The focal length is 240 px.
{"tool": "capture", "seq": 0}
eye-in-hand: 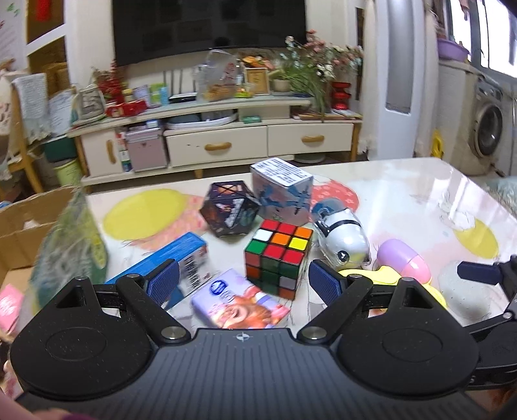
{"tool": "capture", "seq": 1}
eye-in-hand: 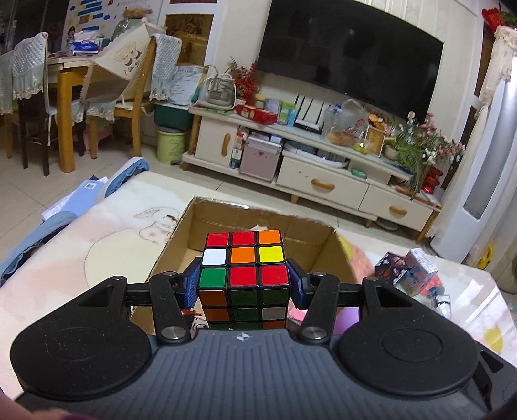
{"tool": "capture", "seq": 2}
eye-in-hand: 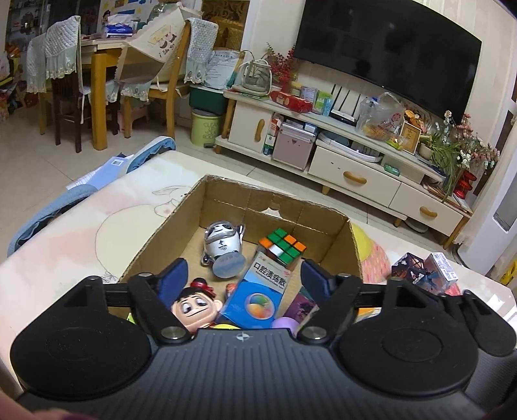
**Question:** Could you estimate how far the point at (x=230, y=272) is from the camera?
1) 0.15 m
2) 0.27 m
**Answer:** 2

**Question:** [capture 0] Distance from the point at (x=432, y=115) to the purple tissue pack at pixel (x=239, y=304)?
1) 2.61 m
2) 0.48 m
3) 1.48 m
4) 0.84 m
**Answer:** 3

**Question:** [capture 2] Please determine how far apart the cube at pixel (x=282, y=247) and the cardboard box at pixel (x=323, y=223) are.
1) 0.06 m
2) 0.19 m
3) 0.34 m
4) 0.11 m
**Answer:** 1

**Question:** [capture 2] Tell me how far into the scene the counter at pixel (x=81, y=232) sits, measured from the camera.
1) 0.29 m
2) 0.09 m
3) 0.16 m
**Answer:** 1

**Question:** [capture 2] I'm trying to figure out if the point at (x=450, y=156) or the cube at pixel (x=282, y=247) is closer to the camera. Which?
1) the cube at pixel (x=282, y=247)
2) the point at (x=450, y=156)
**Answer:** 1

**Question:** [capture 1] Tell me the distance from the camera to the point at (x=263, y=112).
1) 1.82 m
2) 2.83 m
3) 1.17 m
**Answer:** 3

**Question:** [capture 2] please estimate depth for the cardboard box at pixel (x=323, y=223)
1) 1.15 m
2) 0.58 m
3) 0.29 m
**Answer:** 3

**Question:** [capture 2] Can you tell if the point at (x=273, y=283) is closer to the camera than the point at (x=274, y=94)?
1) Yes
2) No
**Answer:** 1

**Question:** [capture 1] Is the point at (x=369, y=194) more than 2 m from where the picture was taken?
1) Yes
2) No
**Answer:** 2

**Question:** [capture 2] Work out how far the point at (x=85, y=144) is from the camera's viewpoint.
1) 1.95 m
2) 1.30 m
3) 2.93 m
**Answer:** 2

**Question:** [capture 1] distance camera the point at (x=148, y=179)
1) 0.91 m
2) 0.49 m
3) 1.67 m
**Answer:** 2

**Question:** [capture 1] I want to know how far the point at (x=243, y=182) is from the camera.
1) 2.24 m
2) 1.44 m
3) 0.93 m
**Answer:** 2

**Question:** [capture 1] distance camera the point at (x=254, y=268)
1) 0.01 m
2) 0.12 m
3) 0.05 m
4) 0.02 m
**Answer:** 2

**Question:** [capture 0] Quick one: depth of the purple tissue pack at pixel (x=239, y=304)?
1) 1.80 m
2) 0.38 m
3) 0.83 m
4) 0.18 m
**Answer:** 4

